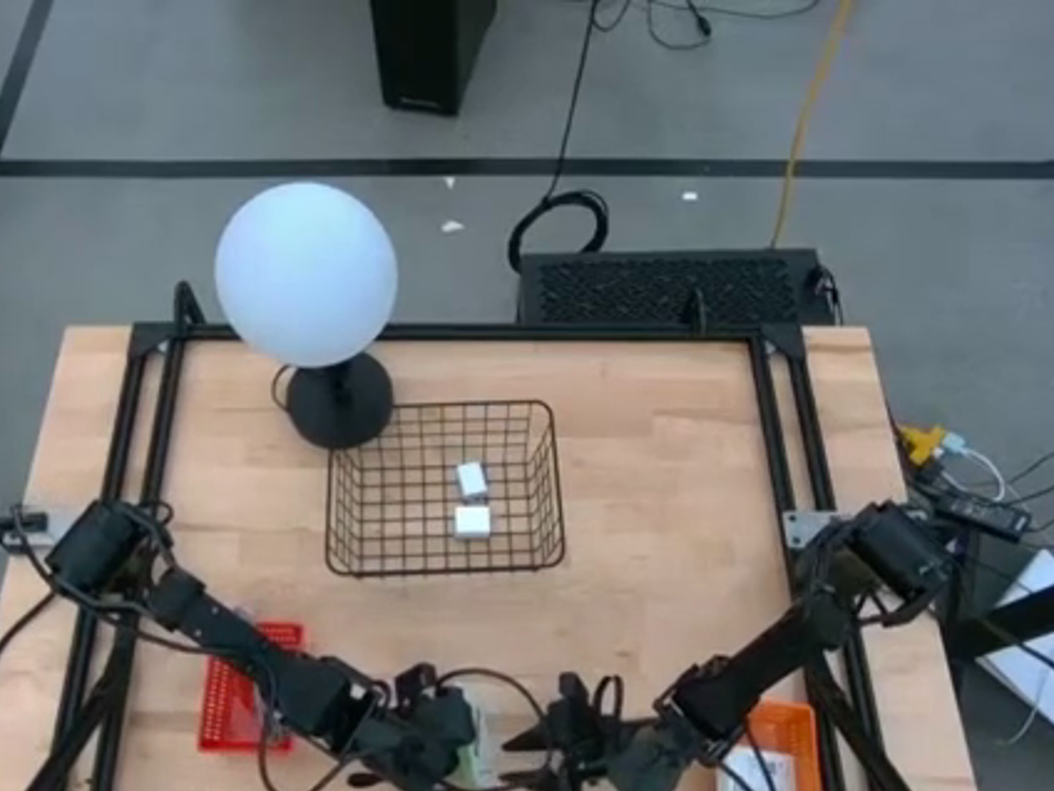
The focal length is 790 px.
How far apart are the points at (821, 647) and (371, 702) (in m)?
0.415
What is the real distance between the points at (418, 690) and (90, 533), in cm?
40.7
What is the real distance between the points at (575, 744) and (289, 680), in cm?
28.4
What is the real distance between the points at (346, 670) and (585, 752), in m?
0.245
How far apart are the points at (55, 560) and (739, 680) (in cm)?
62.4
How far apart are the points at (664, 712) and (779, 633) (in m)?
0.149
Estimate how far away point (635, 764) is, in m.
0.730
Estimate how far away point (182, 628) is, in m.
0.675
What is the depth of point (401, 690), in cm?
92.1
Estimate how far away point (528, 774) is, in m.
0.836
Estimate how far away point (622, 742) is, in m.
0.809
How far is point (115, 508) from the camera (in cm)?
69.7
